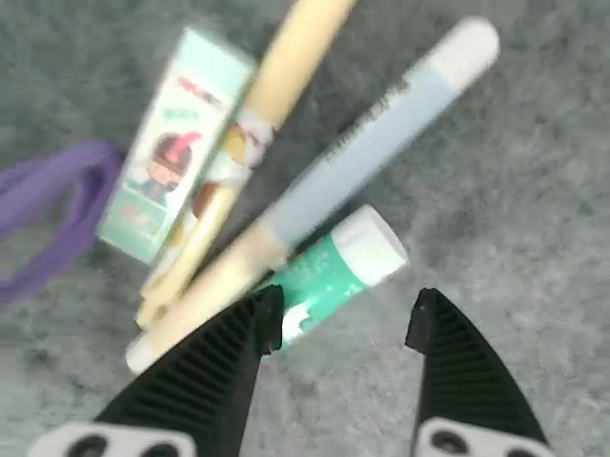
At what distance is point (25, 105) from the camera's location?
11.4 cm

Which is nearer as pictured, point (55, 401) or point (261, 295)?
point (261, 295)

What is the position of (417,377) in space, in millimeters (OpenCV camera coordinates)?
(37, 53, 155)

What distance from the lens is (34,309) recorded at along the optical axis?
0.140 metres

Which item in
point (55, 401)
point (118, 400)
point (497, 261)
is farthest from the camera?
point (55, 401)

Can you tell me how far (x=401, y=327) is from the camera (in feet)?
0.479

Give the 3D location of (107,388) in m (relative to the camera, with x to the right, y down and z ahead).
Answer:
(-0.074, 0.057, 0.154)

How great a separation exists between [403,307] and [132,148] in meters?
0.097

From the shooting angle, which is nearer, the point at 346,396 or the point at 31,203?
the point at 31,203

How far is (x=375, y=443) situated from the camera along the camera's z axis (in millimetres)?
168

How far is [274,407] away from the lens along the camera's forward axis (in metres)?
0.159

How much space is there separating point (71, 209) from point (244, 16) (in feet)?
0.244

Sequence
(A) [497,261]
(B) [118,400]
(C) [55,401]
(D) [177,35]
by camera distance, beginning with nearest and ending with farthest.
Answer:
(B) [118,400] < (D) [177,35] < (A) [497,261] < (C) [55,401]

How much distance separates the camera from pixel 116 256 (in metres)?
0.133

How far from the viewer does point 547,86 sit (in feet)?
0.375

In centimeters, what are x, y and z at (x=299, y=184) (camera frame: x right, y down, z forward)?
(-0.4, -1.3, 12.2)

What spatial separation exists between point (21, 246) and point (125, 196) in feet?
0.137

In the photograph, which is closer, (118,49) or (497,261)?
(118,49)

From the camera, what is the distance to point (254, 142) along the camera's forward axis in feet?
0.385

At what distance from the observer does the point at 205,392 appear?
0.287 ft

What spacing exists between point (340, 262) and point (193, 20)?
72mm

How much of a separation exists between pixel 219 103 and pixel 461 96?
64mm

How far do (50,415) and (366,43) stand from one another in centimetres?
16.7
